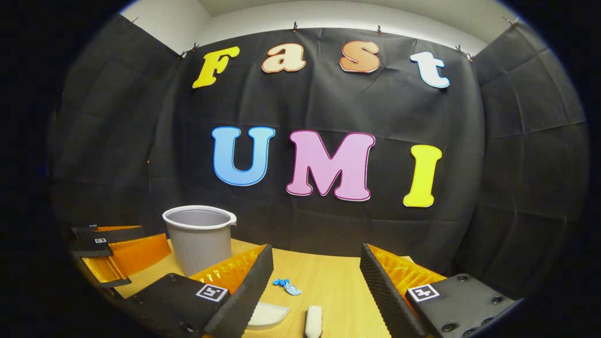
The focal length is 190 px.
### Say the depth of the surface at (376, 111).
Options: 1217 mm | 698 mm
698 mm

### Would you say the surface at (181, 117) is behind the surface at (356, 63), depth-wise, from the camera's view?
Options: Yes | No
Yes

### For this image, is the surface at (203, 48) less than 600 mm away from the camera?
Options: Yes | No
No

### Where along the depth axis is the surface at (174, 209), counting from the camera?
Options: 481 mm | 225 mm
481 mm

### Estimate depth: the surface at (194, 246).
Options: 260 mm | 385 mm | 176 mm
385 mm

